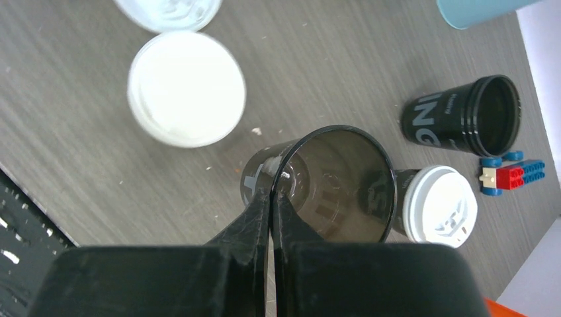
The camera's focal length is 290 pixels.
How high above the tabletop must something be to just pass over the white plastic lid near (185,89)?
3.9 centimeters
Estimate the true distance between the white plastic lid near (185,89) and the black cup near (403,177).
23.3 centimeters
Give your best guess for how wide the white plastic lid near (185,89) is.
9.3 centimeters
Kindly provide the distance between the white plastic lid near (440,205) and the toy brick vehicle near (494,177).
24.8 centimeters
